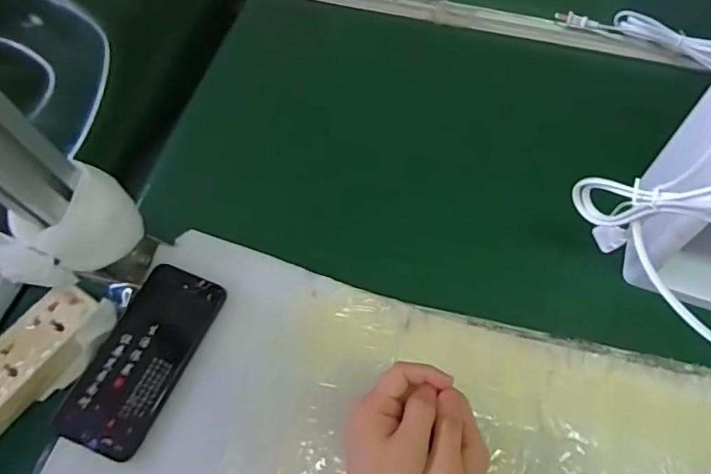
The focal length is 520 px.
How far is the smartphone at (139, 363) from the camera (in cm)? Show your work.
Edges: (192, 273), (88, 450)
Physical span parallel to the image plane ≈ 18.3 cm
Span in the image = √((192 - 88)² + (450 - 273)²) = 205 px
Depth = focal length · physical span / span in the image = 520 · 18.3 / 205 = 46.4 cm
